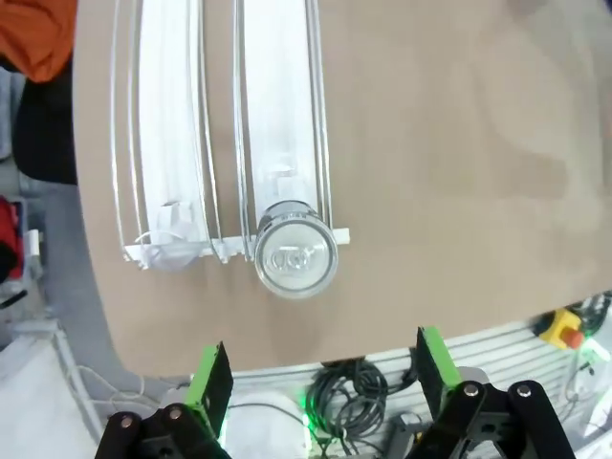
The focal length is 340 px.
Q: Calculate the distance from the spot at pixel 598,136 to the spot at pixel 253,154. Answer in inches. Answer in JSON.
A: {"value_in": 20.2}
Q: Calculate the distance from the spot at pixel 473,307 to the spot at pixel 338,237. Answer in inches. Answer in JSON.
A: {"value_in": 8.4}
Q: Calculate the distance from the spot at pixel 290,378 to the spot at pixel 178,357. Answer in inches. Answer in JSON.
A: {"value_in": 9.1}
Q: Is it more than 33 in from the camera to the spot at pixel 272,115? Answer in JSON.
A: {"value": false}
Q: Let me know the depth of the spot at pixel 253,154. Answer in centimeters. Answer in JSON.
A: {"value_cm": 34.1}
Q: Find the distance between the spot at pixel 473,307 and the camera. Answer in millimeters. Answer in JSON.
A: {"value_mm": 423}
